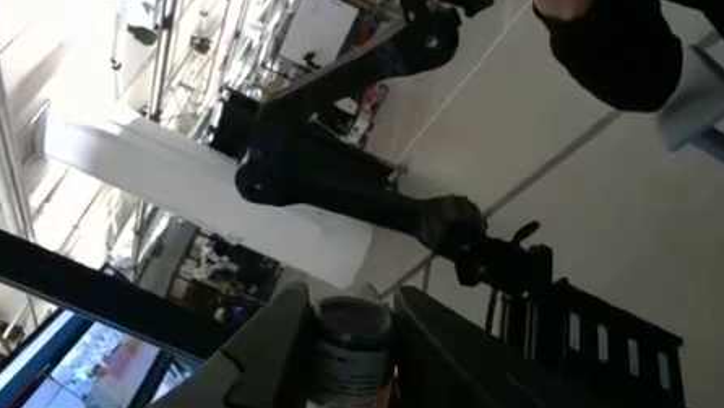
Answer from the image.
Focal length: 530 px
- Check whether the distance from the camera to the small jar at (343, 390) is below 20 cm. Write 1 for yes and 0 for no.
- 1
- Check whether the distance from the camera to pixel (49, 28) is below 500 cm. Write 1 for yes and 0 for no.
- 1
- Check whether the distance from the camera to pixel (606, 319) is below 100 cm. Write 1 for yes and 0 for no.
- 1
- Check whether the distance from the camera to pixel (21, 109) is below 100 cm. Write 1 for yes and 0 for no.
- 0
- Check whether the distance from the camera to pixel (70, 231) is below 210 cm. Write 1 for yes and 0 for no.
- 0
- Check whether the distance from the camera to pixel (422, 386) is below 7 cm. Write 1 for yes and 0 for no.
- 0
